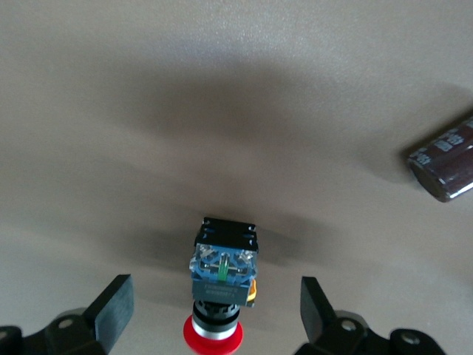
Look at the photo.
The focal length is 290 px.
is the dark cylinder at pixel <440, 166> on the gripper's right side Yes.
